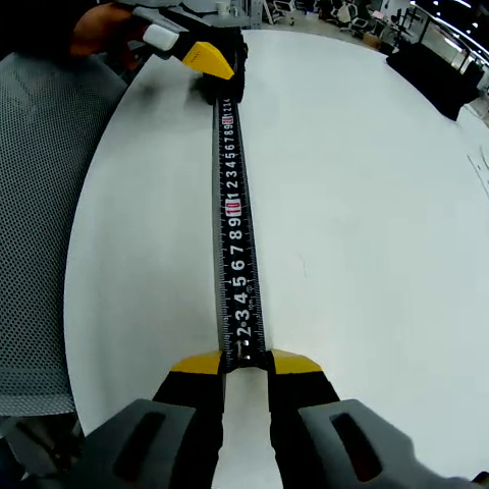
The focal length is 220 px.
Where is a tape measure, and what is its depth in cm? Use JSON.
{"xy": [238, 290], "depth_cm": 12.6}
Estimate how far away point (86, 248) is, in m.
0.151
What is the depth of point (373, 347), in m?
0.121
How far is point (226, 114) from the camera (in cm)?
17.7
